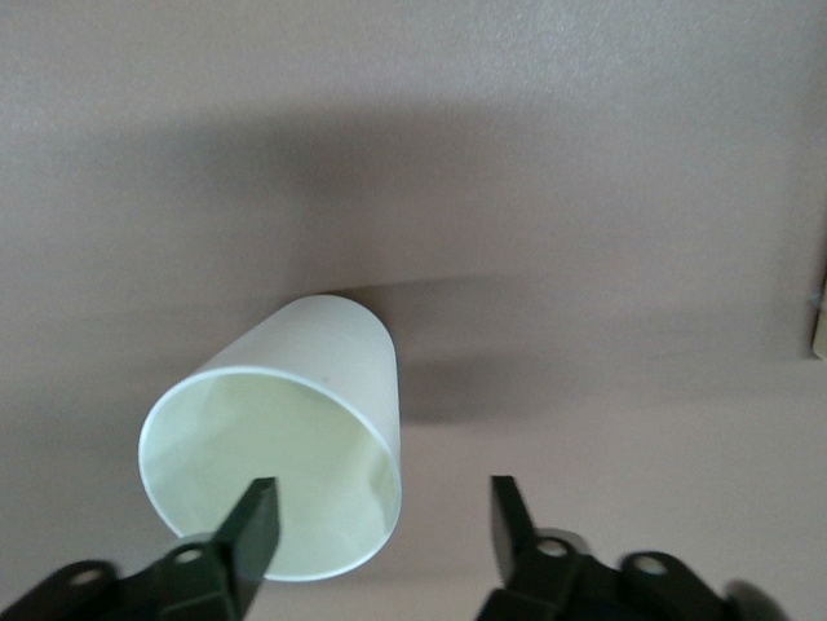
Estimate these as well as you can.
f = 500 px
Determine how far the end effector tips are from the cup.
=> roughly 0.062 m
